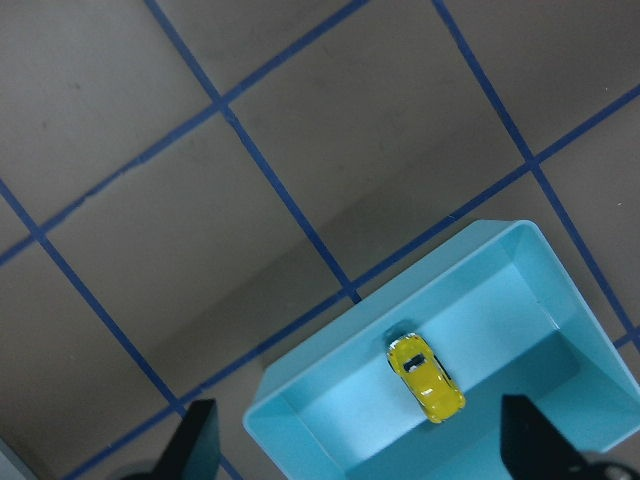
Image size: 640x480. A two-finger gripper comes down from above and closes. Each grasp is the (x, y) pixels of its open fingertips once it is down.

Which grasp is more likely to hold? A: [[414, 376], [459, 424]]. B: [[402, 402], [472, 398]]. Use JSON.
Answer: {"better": "B", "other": "finger_hits_object"}

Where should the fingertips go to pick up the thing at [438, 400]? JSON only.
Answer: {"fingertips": [[399, 388], [446, 356]]}

